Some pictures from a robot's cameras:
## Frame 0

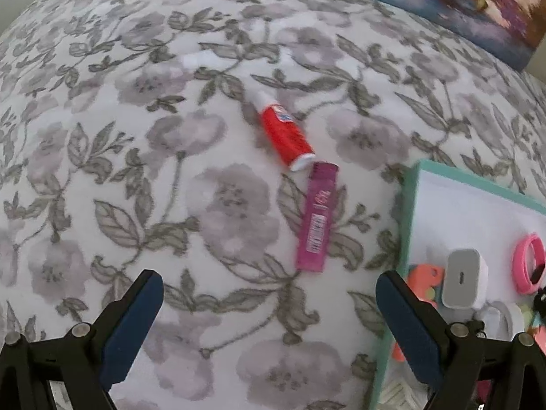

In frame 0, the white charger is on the right.
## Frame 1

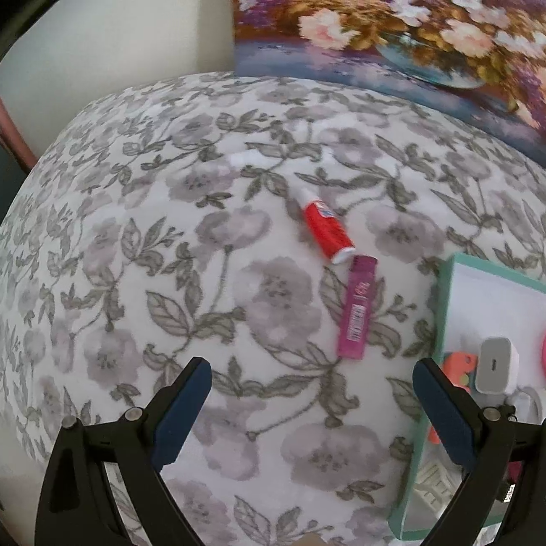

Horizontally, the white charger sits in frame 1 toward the right.
